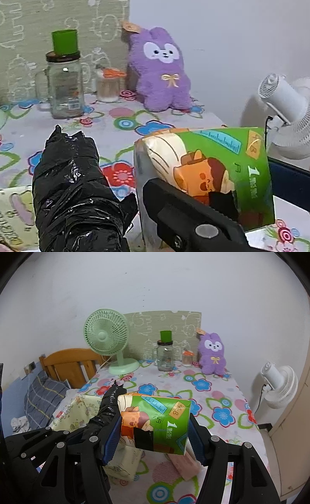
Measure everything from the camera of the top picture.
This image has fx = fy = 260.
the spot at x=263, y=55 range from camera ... 0.857m.
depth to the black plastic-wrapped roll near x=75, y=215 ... 0.106m.
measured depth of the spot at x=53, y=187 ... 0.124m.
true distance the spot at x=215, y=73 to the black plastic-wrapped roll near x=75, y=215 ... 0.778m.
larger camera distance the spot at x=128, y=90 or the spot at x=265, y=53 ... The spot at x=265, y=53.
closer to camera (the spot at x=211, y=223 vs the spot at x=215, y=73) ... The spot at x=211, y=223.
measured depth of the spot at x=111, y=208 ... 0.117m.
